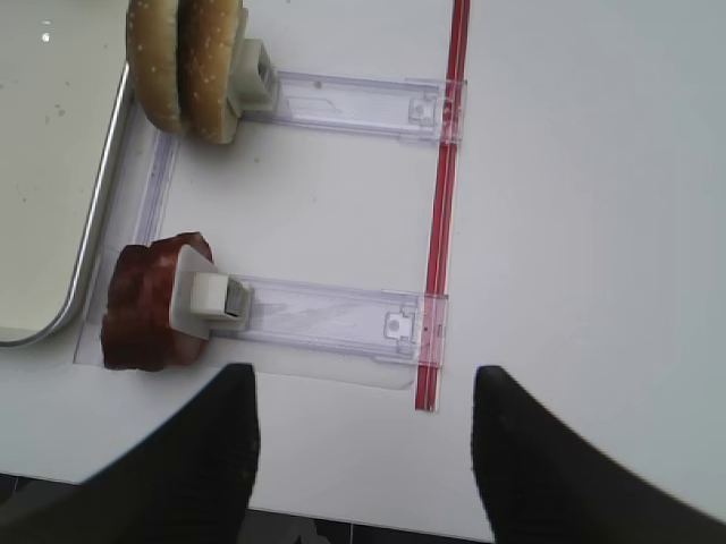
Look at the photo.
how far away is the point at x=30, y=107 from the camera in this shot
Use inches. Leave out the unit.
13.0
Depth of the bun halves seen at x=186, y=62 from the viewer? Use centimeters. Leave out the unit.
25.9
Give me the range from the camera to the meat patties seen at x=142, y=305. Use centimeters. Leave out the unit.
24.2
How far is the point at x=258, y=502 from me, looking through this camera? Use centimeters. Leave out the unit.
27.6
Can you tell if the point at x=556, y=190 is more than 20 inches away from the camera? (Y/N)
N
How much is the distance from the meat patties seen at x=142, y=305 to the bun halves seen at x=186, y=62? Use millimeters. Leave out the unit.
113
